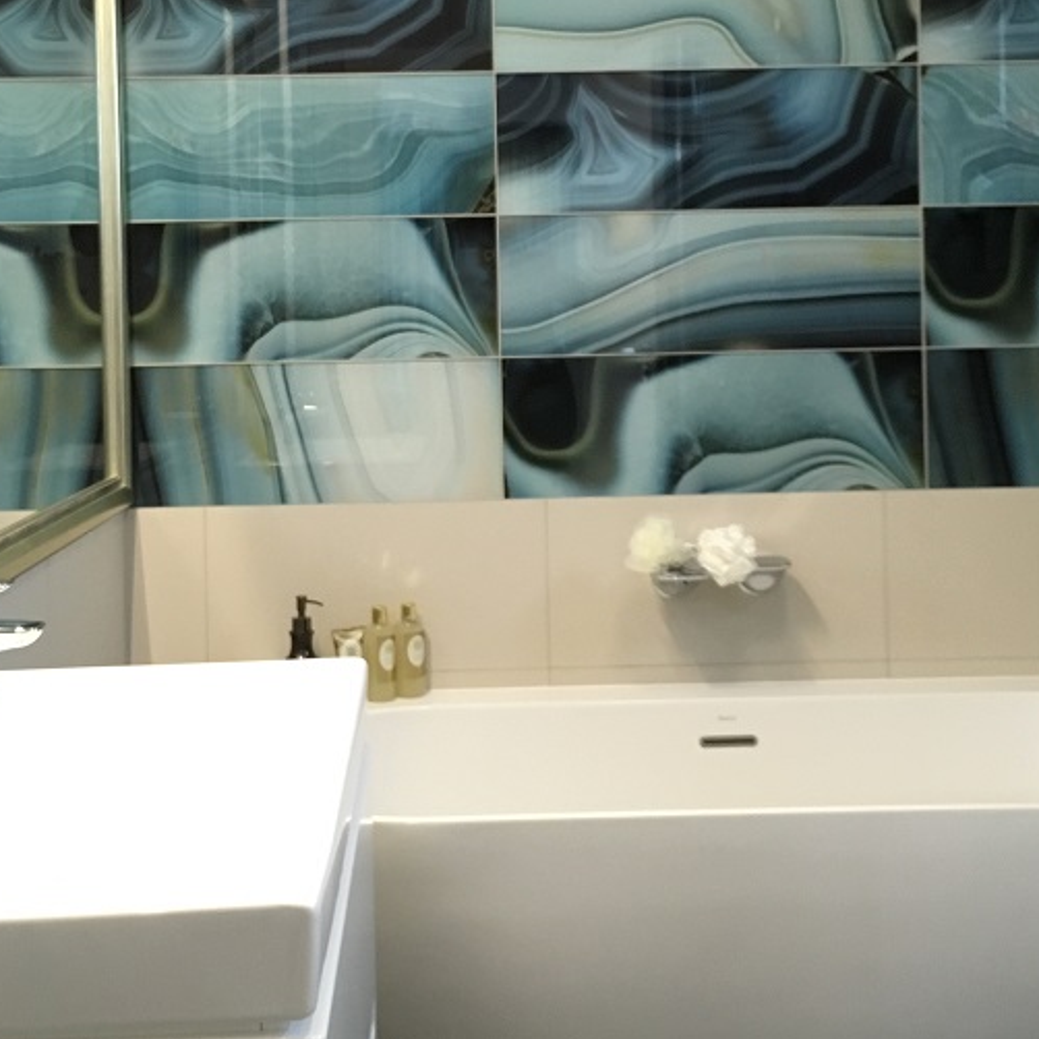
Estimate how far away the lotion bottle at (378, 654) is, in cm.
300.1
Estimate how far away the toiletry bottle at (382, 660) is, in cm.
300.1
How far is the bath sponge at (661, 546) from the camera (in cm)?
303.5
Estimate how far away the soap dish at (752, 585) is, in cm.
303.5
